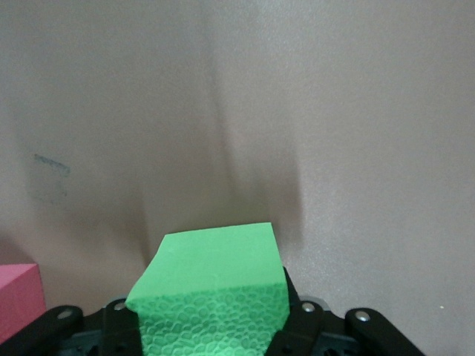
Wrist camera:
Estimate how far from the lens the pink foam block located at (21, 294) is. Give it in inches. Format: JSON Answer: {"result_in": 6.1}
